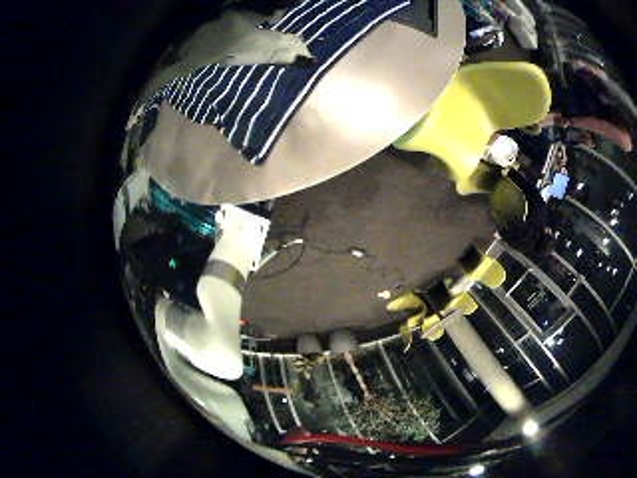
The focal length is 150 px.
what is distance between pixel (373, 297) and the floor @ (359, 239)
3.8 feet
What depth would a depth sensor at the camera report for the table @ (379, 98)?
0.7 feet
